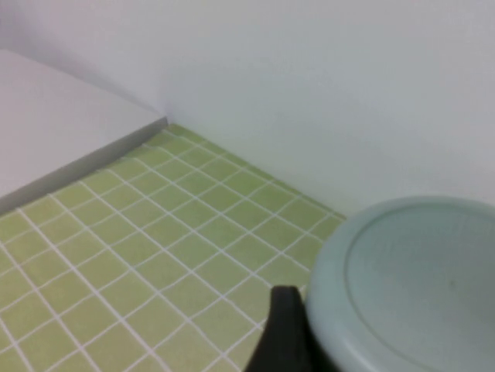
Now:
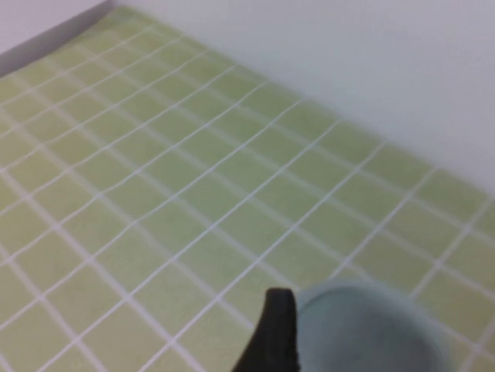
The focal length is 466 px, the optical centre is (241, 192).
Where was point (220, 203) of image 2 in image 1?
[263, 303]
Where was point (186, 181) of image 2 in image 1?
[233, 281]
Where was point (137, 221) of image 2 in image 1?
[190, 317]
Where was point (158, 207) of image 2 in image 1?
[209, 305]
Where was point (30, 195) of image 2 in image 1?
[97, 290]
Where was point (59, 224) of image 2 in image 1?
[122, 317]
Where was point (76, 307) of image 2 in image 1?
out of view
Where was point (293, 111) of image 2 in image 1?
[328, 219]
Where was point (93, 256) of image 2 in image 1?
[151, 350]
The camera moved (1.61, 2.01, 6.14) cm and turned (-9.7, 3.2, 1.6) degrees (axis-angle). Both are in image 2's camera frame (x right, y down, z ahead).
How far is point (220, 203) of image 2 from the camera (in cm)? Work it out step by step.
In image 1: (263, 303)
Lens distortion: small
With the camera's turn undone = (263, 303) rotated by (9.7, -3.2, -1.6) degrees = (239, 222)
Shift in x = 239 - 220 = 19 px
Pixels from centre = 239 - 241 = -2 px
Depth = (focal length * move right - pixels from centre * move ahead) / shift = (466 * 1.61 - (-2) * 6.14) / 19 = (750.26 - (-12.28)) / 19 = 762.54 / 19 = 40.1 cm
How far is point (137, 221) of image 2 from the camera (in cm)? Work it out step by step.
In image 1: (190, 317)
Lens distortion: small
With the camera's turn undone = (190, 317) rotated by (9.7, -3.2, -1.6) degrees = (168, 238)
Shift in x = 168 - 137 = 31 px
Pixels from centre = 168 - 241 = -73 px
Depth = (focal length * move right - pixels from centre * move ahead) / shift = (466 * 1.61 - (-73) * 6.14) / 31 = (750.26 - (-448.22)) / 31 = 1198.48 / 31 = 38.7 cm
